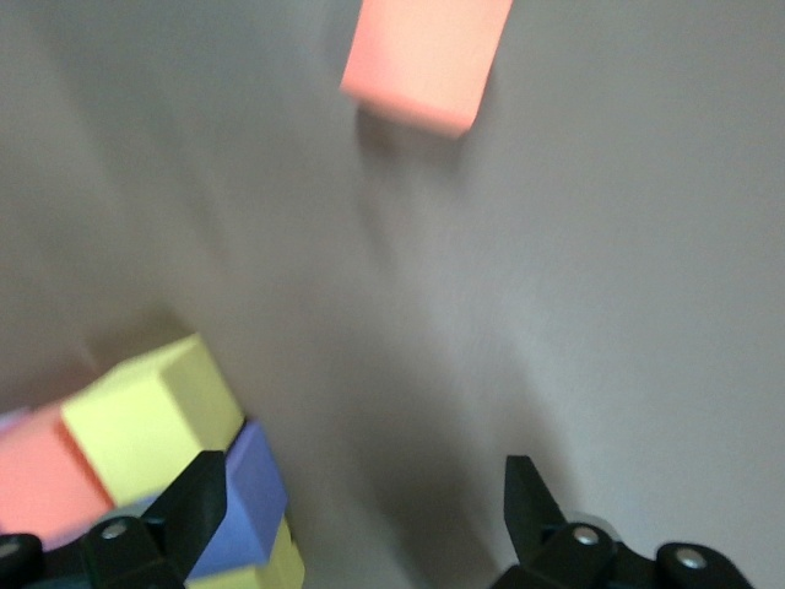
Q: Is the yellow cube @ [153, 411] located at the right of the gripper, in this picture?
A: nope
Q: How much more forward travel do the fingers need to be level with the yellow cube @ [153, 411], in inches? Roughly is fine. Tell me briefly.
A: The gripper's remaining advance to be level with the yellow cube @ [153, 411] is 3 in.
